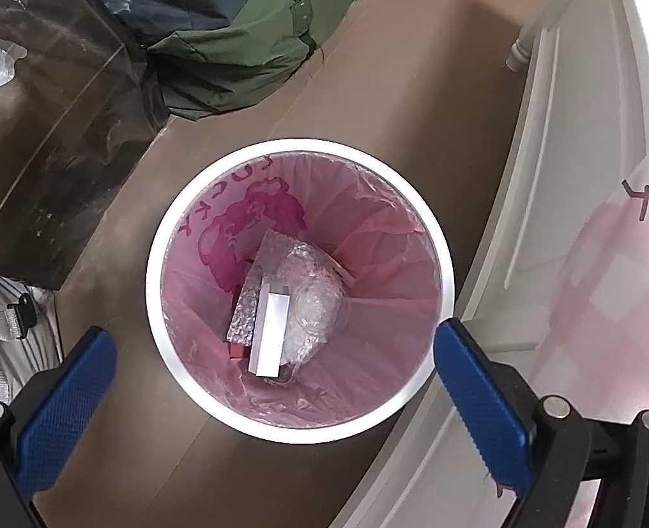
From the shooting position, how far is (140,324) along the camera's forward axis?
21.02 inches

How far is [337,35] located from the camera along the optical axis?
27.91 inches

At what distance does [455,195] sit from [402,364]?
0.424 m

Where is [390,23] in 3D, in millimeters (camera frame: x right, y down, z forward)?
(161, -521, 744)

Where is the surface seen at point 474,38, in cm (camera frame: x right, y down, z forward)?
(38.2, -52.5, 78.7)

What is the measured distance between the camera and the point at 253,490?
51.0 cm

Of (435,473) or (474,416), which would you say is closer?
(474,416)

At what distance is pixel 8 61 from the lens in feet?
0.748

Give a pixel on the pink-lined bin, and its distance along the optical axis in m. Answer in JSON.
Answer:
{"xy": [219, 230], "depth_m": 0.381}

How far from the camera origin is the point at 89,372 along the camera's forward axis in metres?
0.087

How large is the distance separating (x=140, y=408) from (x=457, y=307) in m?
0.464

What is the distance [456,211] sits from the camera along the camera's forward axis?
0.663m

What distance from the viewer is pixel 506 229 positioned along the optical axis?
1.562 feet

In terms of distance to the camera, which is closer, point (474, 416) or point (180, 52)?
point (474, 416)

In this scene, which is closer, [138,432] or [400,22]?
[138,432]

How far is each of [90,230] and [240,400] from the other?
394 mm

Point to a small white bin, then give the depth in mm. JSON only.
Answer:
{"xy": [437, 234], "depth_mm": 341}

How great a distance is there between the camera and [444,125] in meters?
0.702

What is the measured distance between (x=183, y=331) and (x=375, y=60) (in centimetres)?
64.7
